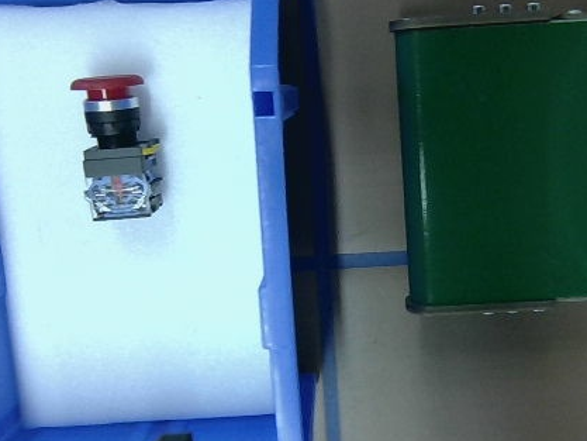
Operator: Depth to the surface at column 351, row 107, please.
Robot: 16.1 inches.
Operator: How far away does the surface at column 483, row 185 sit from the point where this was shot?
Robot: 13.5 inches.
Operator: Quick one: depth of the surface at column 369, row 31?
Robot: 15.7 inches.
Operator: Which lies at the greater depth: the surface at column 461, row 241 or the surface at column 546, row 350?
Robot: The surface at column 546, row 350.
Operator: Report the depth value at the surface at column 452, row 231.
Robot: 13.8 inches.
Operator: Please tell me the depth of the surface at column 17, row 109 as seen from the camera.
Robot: 15.5 inches.
